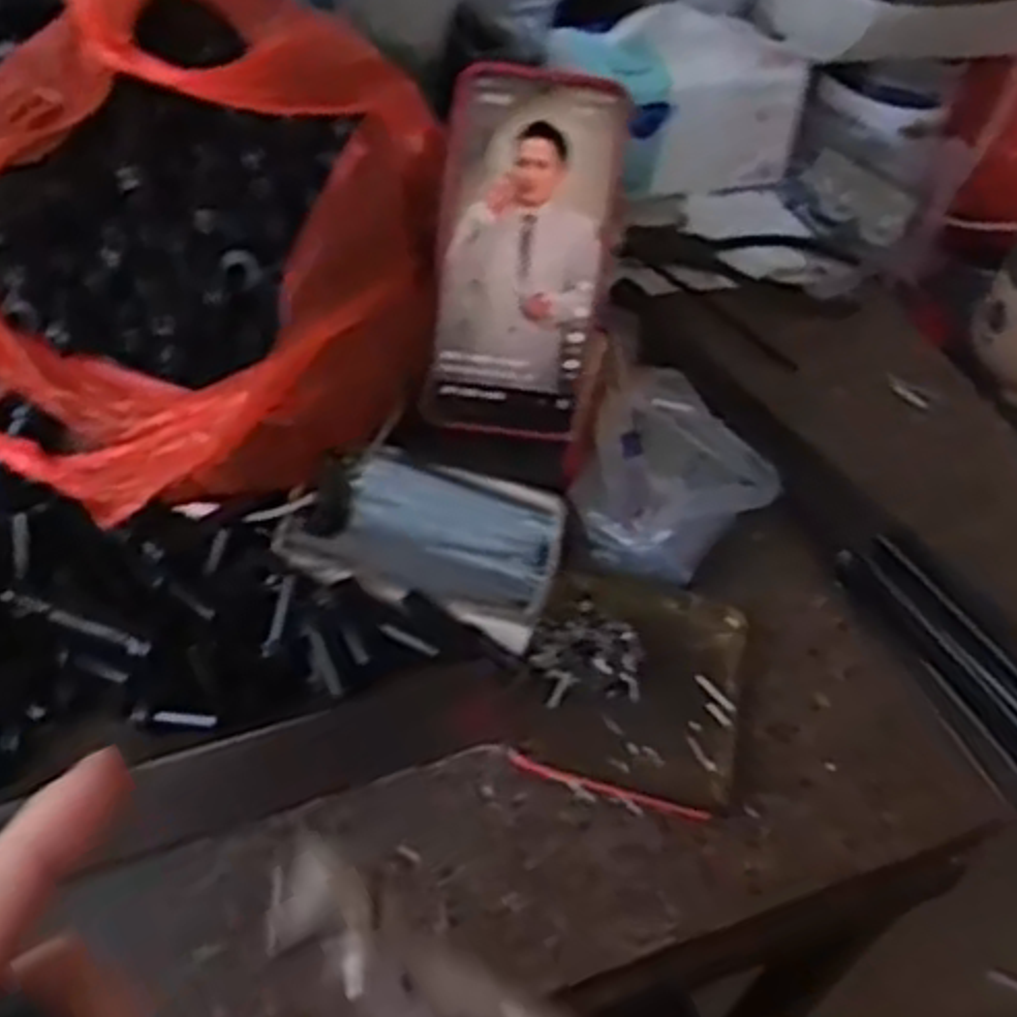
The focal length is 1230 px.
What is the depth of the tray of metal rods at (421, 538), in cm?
58.3
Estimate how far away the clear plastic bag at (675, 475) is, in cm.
63.3
